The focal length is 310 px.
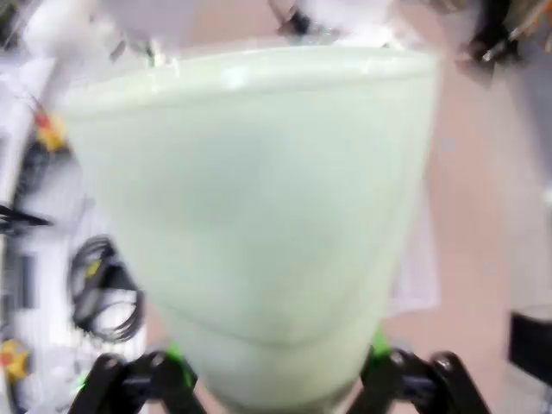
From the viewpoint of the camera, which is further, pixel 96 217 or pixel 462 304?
pixel 96 217

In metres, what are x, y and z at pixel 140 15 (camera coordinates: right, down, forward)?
(-0.447, -0.661, 0.794)

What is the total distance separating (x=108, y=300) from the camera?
1.979 feet

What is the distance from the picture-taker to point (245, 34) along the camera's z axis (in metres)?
0.552

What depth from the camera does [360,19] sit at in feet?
1.798

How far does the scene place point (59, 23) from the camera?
1.203 ft

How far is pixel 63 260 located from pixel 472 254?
85.2 cm

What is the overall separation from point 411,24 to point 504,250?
49.3 cm

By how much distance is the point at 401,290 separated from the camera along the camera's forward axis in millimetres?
430

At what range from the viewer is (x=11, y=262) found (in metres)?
0.630

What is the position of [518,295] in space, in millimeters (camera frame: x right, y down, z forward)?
(1071, 341, 1068)

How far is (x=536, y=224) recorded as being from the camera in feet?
3.467

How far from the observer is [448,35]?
0.528 meters

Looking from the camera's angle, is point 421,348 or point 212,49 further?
point 212,49

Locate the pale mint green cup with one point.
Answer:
[259, 207]

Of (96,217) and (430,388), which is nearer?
(430,388)

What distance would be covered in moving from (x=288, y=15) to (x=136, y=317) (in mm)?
707

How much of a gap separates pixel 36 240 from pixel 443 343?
92.5 cm
